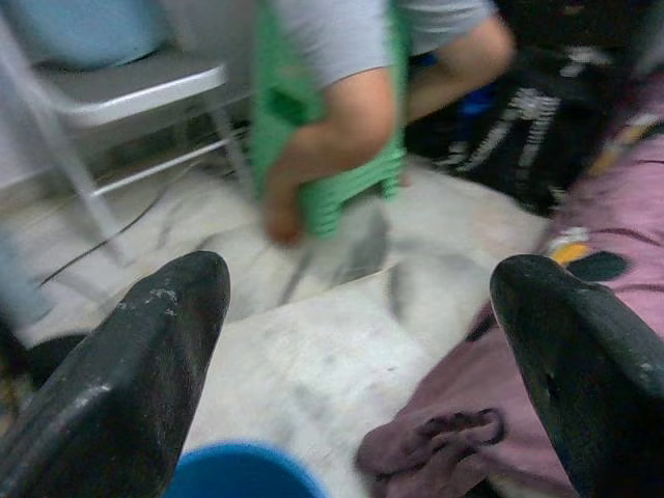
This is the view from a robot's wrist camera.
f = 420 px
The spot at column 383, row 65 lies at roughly 0.73 m from the camera.
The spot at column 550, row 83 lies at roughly 1.06 m from the camera.
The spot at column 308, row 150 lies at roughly 0.81 m from the camera.
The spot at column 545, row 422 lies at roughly 0.08 m from the camera.
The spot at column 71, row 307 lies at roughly 0.92 m from the camera.
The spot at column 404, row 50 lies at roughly 0.96 m from the camera.
